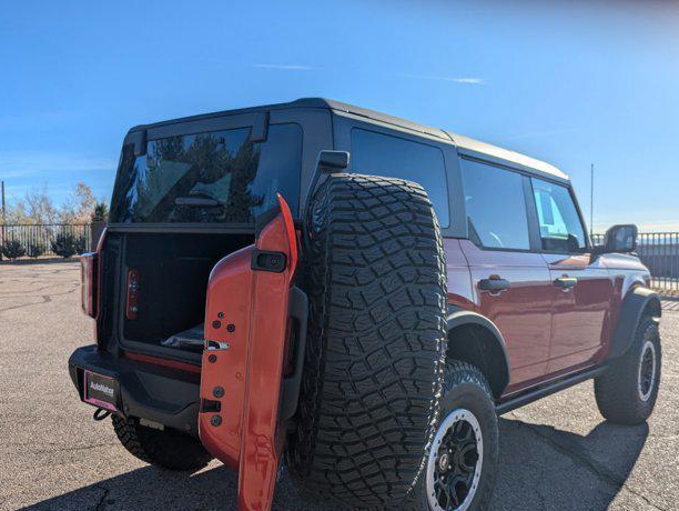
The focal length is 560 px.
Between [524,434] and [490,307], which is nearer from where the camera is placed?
[490,307]

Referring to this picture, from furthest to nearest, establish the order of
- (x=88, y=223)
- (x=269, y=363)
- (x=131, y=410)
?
1. (x=88, y=223)
2. (x=131, y=410)
3. (x=269, y=363)

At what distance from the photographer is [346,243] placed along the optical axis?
78.8 inches

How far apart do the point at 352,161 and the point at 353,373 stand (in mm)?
1070

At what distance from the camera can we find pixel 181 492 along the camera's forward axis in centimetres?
331

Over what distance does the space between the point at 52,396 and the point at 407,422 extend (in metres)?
4.19

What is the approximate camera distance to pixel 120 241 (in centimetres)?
313

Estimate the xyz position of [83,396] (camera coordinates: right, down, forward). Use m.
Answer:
(-1.33, 0.73, 2.91)

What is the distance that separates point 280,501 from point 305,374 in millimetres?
1530

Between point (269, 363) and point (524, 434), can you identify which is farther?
point (524, 434)

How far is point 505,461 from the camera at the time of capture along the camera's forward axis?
385 centimetres

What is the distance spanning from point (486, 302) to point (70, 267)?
24.5 m

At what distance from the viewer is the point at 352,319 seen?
1.95 meters

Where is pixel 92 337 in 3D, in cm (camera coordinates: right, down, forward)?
(-346, 114, 788)

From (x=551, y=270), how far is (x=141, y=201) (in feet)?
8.71

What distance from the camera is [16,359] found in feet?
21.1

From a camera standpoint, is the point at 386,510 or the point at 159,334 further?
the point at 159,334

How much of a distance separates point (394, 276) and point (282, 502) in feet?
6.09

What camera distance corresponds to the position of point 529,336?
11.5 ft

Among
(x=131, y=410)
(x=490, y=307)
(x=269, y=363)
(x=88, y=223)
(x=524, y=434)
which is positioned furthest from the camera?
(x=88, y=223)

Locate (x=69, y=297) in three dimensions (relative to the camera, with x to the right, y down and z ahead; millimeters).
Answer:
(-6232, 959, 12952)

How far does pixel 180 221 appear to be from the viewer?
2.98m

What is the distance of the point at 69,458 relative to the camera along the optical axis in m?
3.70
